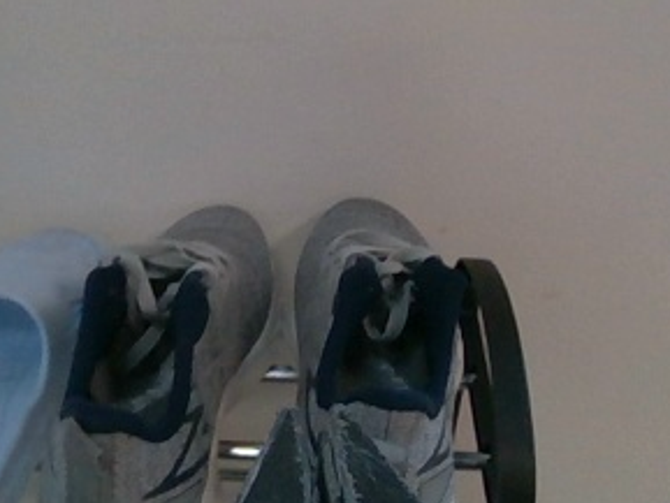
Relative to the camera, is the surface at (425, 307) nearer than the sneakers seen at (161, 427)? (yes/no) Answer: No
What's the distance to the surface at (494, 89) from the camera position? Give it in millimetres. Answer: Roughly 527 millimetres.
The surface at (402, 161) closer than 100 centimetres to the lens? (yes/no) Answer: Yes
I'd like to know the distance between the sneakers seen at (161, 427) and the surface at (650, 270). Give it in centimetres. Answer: Roughly 37 centimetres in a straight line.
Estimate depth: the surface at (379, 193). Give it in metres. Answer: Roughly 0.57 metres from the viewpoint.
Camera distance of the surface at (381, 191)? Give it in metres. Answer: That's 0.56 metres.
